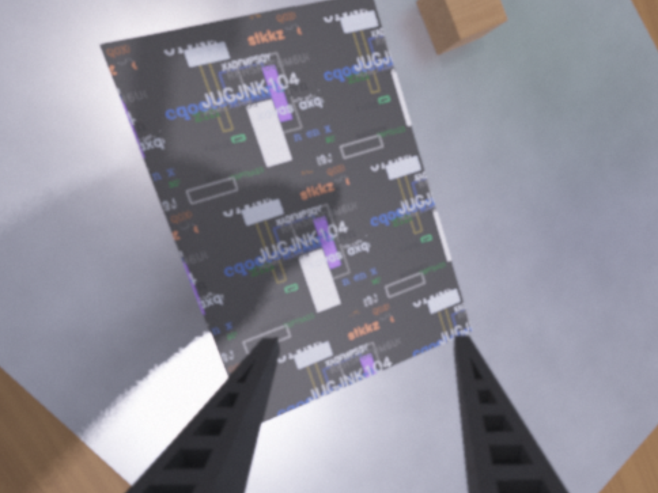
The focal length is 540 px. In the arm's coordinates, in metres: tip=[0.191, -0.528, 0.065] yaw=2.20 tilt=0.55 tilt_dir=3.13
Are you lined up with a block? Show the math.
Block: at (461, 8)
Where the gripper would land: (286, 280)
Error right in the image ~ 0.083 m
Error up in the image ~ 0.130 m
Image right, in the arm's axes = (cos(yaw), sin(yaw)) = (cos(2.20), sin(2.20)) = (-0.589, 0.808)
Image up, in the arm's axes = (-sin(yaw), cos(yaw)) = (-0.808, -0.589)
Move = error right * image right + error up * image up = 0.083 * (-0.589, 0.808) + 0.130 * (-0.808, -0.589) = (-0.154, -0.010) m
New position = tip + move = (0.191, -0.528) + (-0.154, -0.010) = (0.037, -0.538) m
Length of the move = sqrt((-0.154)**2 + (-0.010)**2) = 0.154 m
Lined up (within 0.02 m)? 0.154 >= 0.02, so no
